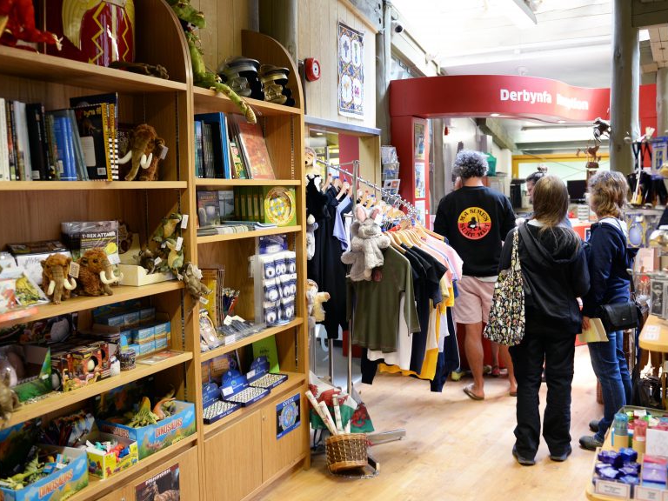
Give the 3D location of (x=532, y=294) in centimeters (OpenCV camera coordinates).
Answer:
(102, 23, 349)

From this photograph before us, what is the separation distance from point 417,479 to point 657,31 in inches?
192

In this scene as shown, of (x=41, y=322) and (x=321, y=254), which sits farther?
(x=321, y=254)

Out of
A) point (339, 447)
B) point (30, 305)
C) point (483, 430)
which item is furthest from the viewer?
point (483, 430)

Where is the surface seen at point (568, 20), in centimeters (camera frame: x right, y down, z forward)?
(308, -302, 888)

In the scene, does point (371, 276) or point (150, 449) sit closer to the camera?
point (150, 449)

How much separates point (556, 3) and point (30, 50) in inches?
306

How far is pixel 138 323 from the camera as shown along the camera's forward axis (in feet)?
9.34

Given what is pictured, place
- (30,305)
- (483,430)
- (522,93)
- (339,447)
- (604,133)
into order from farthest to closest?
(522,93), (604,133), (483,430), (339,447), (30,305)

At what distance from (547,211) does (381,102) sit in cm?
285

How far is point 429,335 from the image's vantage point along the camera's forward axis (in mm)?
3895

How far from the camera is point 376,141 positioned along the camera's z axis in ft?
18.6

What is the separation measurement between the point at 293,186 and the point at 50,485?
1835 mm

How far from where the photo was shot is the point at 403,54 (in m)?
7.17

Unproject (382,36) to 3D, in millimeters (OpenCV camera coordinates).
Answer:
(422, -1863, 5975)

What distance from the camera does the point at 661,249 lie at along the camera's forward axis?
1933mm

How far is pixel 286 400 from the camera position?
3.45 m

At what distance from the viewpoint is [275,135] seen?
3555 mm

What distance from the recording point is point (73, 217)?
9.03 ft

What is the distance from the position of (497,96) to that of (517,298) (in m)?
3.33

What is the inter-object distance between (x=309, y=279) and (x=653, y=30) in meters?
4.35

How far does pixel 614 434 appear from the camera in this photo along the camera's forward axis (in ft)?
6.91

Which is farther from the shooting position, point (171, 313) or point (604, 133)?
point (604, 133)
